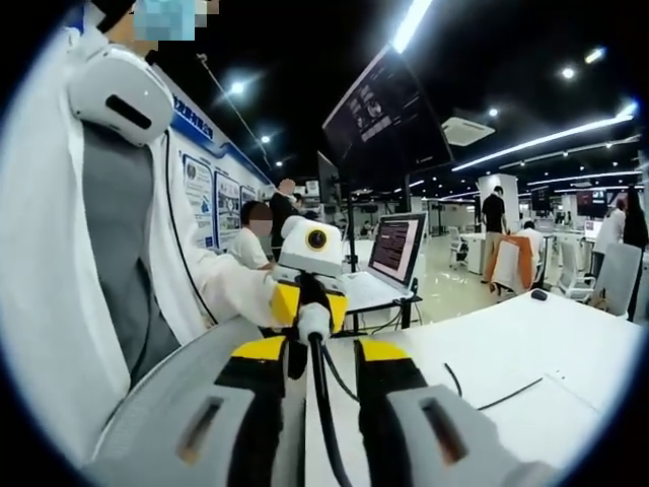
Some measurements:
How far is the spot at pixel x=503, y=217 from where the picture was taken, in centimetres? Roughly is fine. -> approximately 243 cm
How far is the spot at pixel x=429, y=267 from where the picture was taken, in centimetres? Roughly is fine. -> approximately 424 cm
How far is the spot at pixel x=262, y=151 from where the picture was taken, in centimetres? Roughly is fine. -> approximately 410 cm
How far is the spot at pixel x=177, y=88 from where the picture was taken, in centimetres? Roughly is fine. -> approximately 156 cm
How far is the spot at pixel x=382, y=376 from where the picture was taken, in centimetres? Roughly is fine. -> approximately 7 cm
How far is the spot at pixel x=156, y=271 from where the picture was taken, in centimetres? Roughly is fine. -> approximately 22 cm
